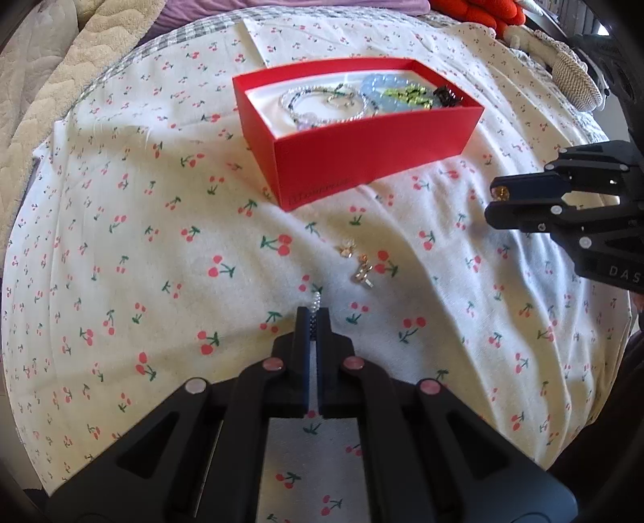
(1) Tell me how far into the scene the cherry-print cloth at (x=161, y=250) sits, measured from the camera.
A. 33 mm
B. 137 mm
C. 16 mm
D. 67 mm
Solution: B
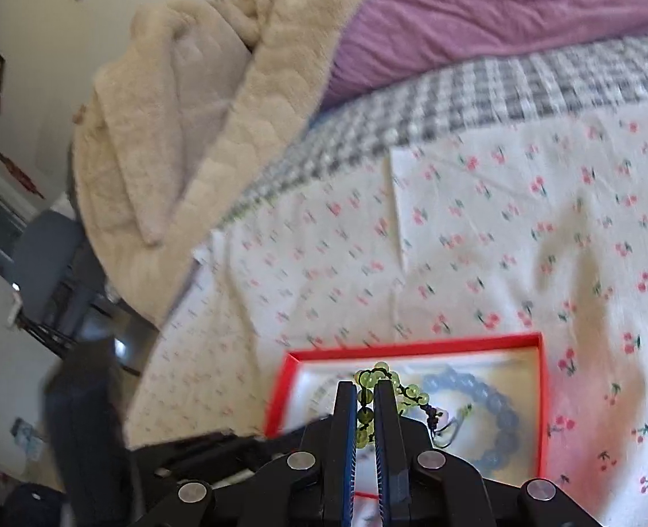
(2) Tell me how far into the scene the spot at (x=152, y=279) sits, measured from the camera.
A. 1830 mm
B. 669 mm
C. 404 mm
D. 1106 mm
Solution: B
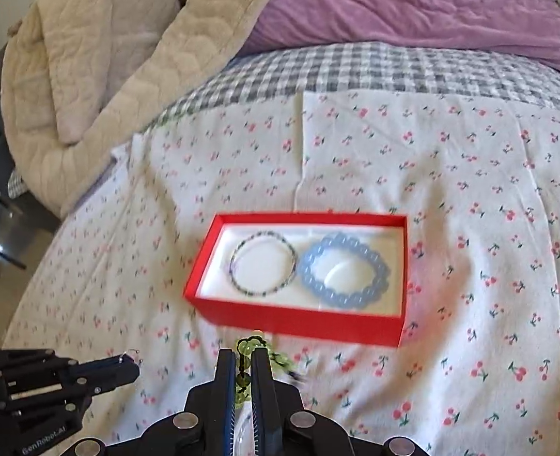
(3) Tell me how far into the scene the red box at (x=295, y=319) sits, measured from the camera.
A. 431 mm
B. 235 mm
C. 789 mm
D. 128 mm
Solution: B
